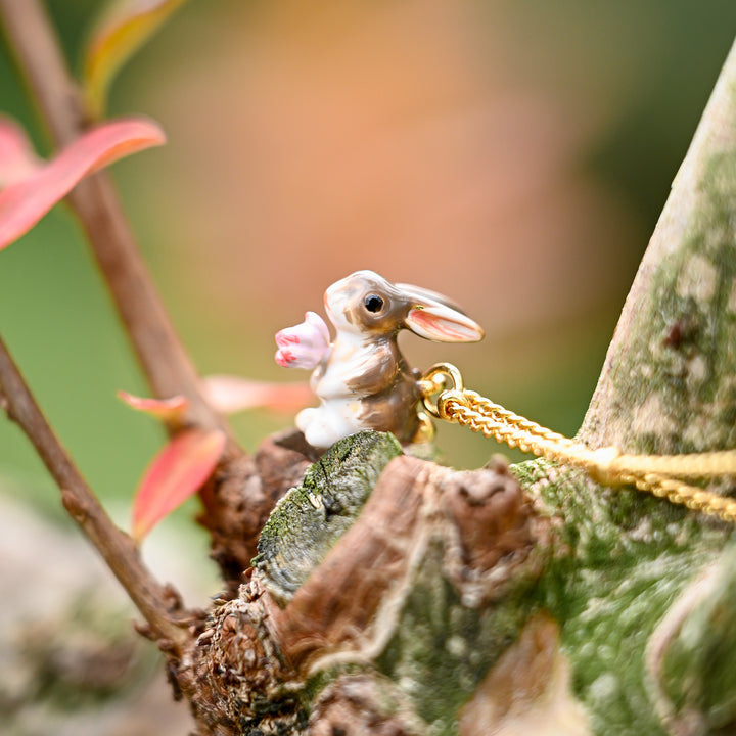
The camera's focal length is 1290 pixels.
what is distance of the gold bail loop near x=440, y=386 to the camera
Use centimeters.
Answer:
Somewhere near 11.2 centimeters.
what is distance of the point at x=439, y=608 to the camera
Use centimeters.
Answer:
Somewhere near 9.3 centimeters.
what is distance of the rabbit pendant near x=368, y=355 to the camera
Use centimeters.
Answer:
Somewhere near 10.7 centimeters.
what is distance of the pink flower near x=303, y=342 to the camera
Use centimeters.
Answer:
Somewhere near 10.8 centimeters.
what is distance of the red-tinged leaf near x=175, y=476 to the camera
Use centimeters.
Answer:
Somewhere near 12.5 centimeters.
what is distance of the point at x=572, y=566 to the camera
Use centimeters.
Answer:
Somewhere near 9.7 centimeters.
